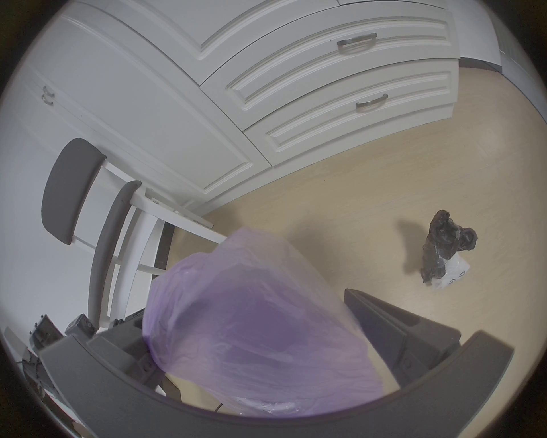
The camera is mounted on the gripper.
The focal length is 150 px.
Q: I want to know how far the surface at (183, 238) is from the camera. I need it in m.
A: Estimated at 0.920 m.
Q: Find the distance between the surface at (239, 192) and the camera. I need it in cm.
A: Somewhere near 69.5 cm.
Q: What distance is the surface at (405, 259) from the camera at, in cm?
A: Approximately 27.8 cm.
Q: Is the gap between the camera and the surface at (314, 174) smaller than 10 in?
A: No
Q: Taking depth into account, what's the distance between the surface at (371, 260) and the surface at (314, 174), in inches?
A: It's about 14.0 in.
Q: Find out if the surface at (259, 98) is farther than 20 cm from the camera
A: Yes
